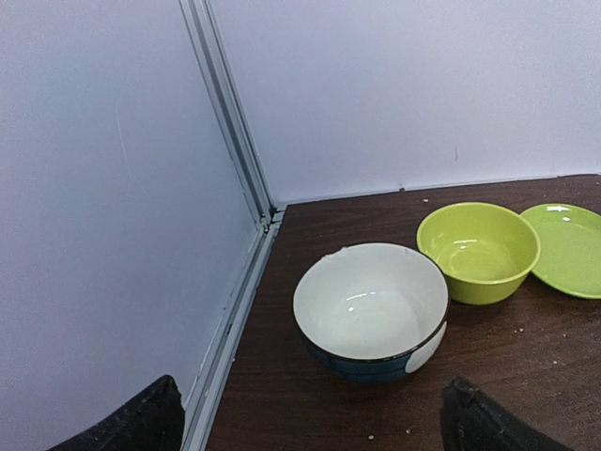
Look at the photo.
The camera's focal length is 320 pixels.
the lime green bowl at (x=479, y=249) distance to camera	28.9cm
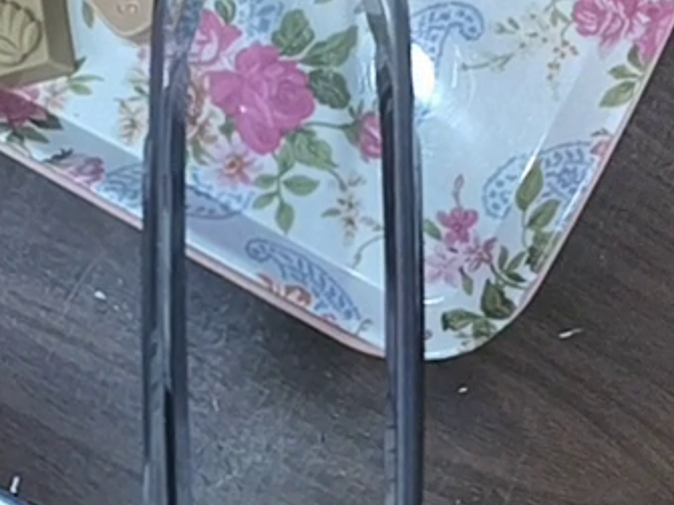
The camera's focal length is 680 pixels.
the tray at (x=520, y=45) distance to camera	16.0cm
